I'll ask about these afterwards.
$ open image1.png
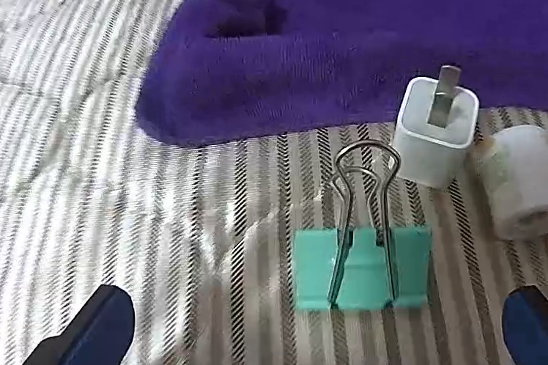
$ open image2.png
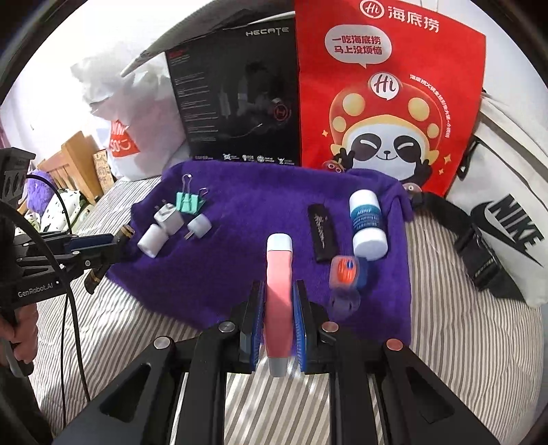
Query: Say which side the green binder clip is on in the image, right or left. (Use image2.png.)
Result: left
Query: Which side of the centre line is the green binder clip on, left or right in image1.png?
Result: right
